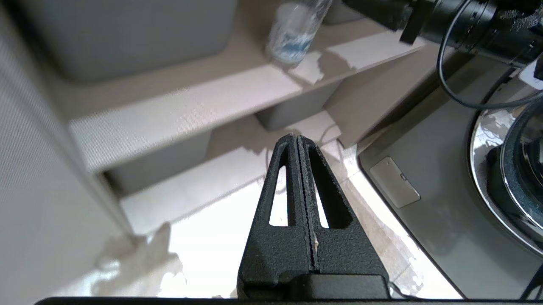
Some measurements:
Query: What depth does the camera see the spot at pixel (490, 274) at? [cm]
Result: About 74.2 cm
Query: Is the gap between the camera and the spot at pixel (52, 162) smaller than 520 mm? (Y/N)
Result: Y
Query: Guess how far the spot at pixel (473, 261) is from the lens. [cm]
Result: About 76.4 cm
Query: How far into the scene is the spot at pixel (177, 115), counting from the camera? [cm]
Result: About 40.8 cm
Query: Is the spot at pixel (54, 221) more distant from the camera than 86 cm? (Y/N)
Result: N
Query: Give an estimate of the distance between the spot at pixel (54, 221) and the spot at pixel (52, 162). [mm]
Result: About 134 mm
